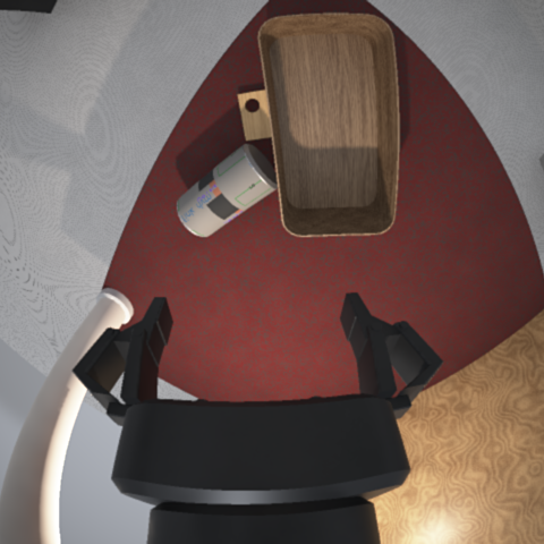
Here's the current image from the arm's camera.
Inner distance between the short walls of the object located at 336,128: 22.9 cm
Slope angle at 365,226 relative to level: 90 deg
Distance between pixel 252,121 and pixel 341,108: 11.0 cm
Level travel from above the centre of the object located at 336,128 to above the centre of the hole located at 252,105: 9.4 cm
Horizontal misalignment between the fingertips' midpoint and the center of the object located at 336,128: 9.3 cm
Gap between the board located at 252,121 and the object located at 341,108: 0.4 cm
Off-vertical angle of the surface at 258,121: 90 deg
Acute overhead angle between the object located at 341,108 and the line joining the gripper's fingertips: 83 deg
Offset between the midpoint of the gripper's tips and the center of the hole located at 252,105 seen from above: 10.4 cm
